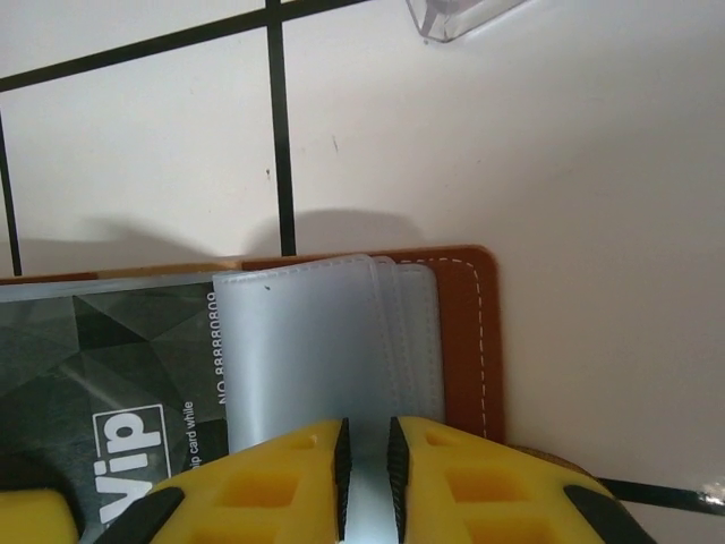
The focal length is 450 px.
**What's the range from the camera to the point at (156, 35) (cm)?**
The point at (156, 35) sits 11.1 cm from the camera.

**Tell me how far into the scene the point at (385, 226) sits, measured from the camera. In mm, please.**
The z-distance from the camera to the point at (385, 226) is 95 mm.

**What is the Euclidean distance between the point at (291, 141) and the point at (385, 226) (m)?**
A straight line from the point at (291, 141) to the point at (385, 226) would be 0.029 m long.

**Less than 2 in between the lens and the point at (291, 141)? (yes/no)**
No

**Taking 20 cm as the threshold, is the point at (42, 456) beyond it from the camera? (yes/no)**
No

